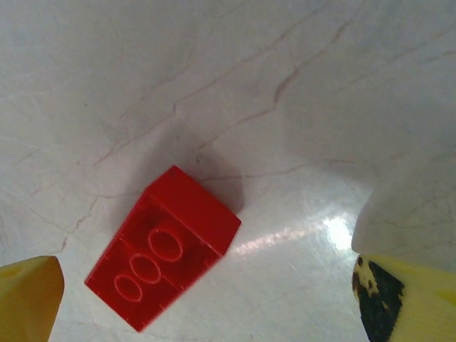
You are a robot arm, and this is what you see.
Relative to my fingers, the red lego seen at 163,248 is on my left.
